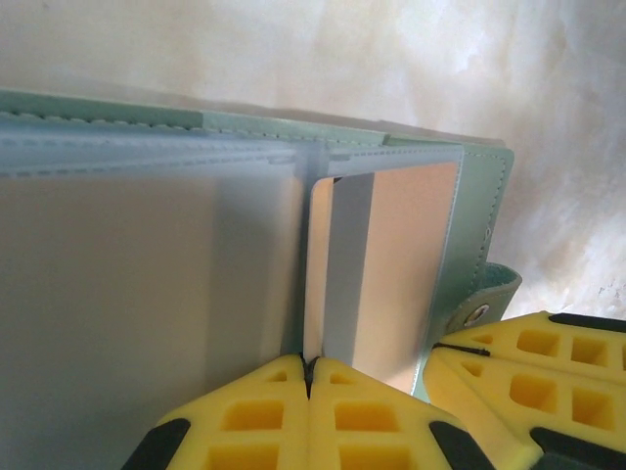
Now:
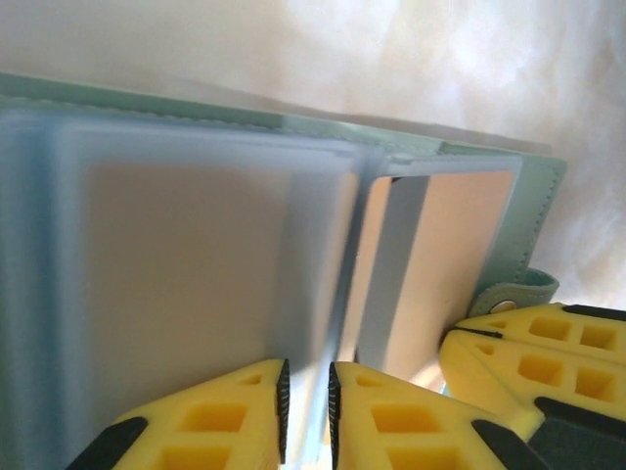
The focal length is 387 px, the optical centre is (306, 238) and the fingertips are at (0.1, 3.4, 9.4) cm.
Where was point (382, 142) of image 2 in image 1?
[321, 138]
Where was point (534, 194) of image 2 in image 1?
[483, 186]
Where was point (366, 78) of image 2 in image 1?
[300, 68]
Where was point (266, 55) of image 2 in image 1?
[178, 44]
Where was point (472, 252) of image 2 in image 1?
[429, 250]
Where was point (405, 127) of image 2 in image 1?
[348, 122]
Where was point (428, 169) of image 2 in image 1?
[370, 165]
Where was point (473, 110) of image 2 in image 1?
[424, 100]
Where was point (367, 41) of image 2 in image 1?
[298, 25]
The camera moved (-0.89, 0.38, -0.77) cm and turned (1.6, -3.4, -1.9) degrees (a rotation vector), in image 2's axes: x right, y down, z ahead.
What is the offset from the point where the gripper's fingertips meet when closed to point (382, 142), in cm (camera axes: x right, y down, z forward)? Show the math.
In image 1: (321, 138)
Lens distortion: small
Without the rotation = (321, 138) rotated by (-1.6, 3.4, 1.9) degrees = (347, 150)
Parallax in x = 347 - 382 = -35 px
Pixels from centre = 347 - 306 = 41 px
Depth = (focal length × move right - pixels from centre × move ahead) / parallax = (387 × (-0.89) - 41 × (-0.77)) / (-35) = (-344.43 - (-31.57)) / (-35) = -312.86 / (-35) = 8.9 cm
Right of the camera = (x - centre x) × depth / focal length = (382 - 306) × 8.9 / 387 = 1.7 cm
Down from the camera = (y - centre y) × depth / focal length = (142 - 238) × 8.9 / 387 = -2.2 cm
Offset = (right, down, depth) - fingertips = (1.7, -2.2, 8.9) - (0.1, 3.4, 9.4) = (1.6, -5.6, -0.5) cm
Between the fingers? no
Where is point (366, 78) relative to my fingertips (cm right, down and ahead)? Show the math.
In image 1: (300, 68)
Lens distortion: small
Without the rotation = (300, 68) rotated by (-1.6, 3.4, 1.9) degrees = (328, 81)
Parallax in x = 328 - 366 = -38 px
Pixels from centre = 328 - 306 = 22 px
Depth = (focal length × move right - pixels from centre × move ahead) / parallax = (387 × (-0.89) - 22 × (-0.77)) / (-38) = (-344.43 - (-16.94)) / (-38) = -327.49 / (-38) = 8.6 cm
Right of the camera = (x - centre x) × depth / focal length = (366 - 306) × 8.6 / 387 = 1.3 cm
Down from the camera = (y - centre y) × depth / focal length = (78 - 238) × 8.6 / 387 = -3.6 cm
Offset = (right, down, depth) - fingertips = (1.3, -3.6, 8.6) - (0.1, 3.4, 9.4) = (1.2, -7.0, -0.8) cm
Between the fingers? no
